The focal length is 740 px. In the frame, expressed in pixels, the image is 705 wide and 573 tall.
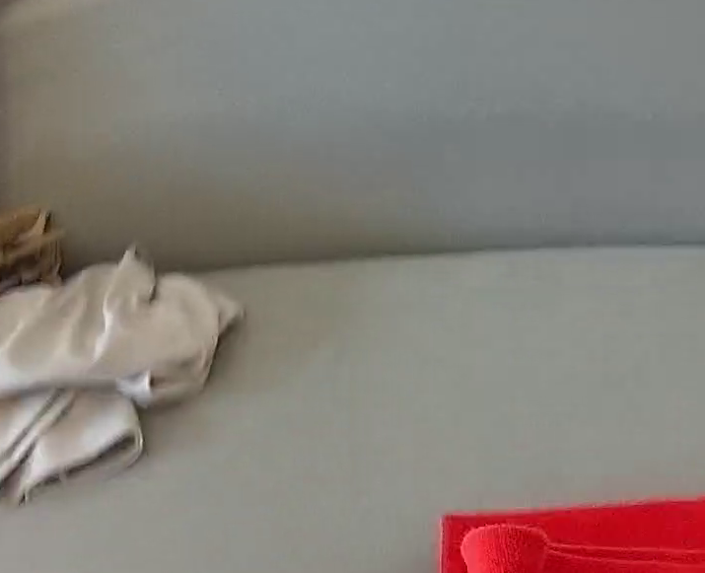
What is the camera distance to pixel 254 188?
22.77 inches

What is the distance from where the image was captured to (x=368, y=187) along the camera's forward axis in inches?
22.04

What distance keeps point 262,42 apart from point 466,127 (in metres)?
0.177

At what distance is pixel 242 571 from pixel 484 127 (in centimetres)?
36.4

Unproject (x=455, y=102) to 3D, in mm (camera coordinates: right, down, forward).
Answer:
(71, -140, 538)

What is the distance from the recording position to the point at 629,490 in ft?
1.025

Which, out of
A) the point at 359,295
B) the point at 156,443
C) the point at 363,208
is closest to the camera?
the point at 156,443

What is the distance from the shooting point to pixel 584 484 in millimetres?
321

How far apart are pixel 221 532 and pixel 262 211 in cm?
30.3

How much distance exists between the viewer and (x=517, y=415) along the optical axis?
1.211 feet

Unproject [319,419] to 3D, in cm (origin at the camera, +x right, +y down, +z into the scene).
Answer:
(-1.8, 7.1, 39.0)

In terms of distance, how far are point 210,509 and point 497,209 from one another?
313 millimetres

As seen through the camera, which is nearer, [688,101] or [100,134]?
[688,101]

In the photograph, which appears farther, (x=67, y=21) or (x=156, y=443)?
(x=67, y=21)

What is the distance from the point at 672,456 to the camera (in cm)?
32.6

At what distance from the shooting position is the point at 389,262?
53.0cm

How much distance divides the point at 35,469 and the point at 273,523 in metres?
0.151

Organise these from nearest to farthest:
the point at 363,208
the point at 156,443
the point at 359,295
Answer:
the point at 156,443, the point at 359,295, the point at 363,208

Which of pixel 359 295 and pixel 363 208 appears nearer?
pixel 359 295

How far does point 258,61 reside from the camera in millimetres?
565

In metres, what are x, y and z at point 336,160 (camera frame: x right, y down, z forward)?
(-0.014, -0.097, 0.562)

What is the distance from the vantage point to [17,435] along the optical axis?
392 millimetres

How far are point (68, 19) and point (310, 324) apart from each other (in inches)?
15.00
